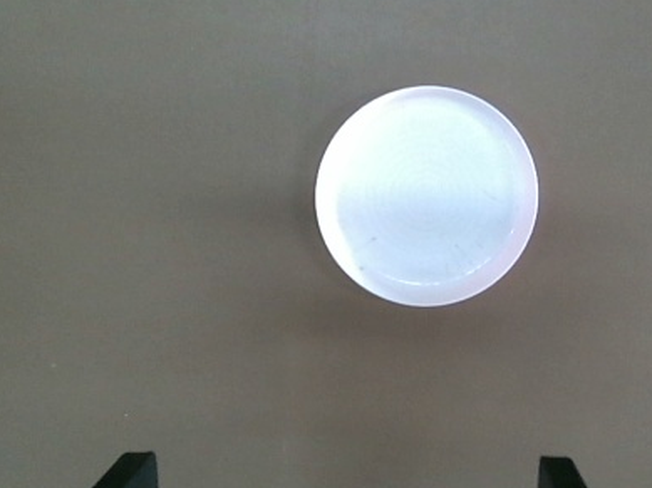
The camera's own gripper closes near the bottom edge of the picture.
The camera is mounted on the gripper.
<question>Where does the plate at pixel column 429, row 195 sit laterally compared with the fingertips? Give it in m.</question>
<answer>right 0.043 m</answer>
<question>As seen by the hand camera, should the hand move up or down to line up on the plate at pixel column 429, row 195?</question>
<answer>up</answer>
